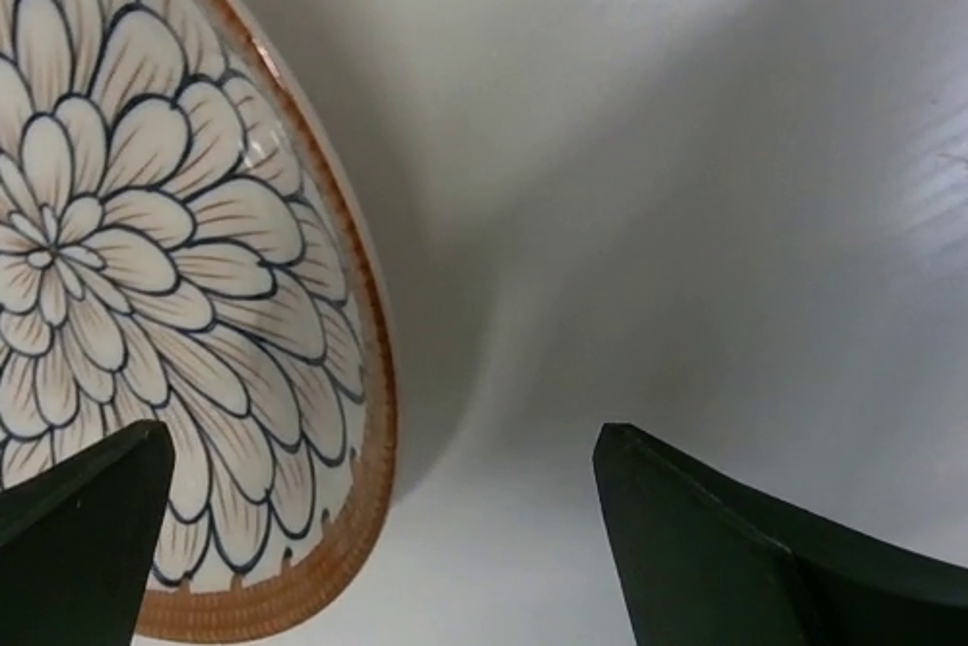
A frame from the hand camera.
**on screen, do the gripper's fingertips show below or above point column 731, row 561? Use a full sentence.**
In the picture, the gripper's fingertips are above point column 731, row 561.

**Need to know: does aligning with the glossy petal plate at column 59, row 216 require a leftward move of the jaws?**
Yep

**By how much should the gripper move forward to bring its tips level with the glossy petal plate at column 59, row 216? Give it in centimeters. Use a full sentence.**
Counting only the direction the gripper points, the glossy petal plate at column 59, row 216 is ahead of the jaw tips by 6.2 centimeters.

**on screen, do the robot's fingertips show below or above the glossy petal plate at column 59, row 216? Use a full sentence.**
The robot's fingertips appear below the glossy petal plate at column 59, row 216 in the image.

